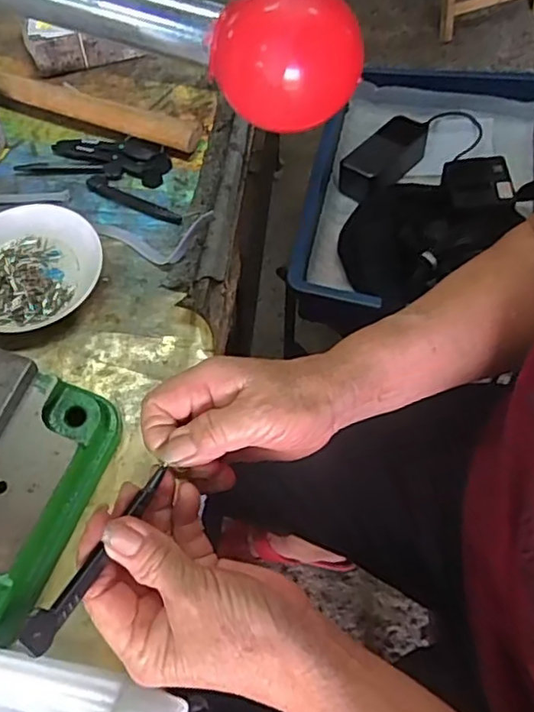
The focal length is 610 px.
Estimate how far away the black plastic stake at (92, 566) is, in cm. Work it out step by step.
Edges: (159, 466), (27, 654)
Actual size ≈ 10.5 cm
Size in pixels = √((159 − 27)² + (654 − 466)²) = 230 px
Distance = focal length × actual size ÷ size in pixels = 610 × 10.5 ÷ 230 = 27.8 cm
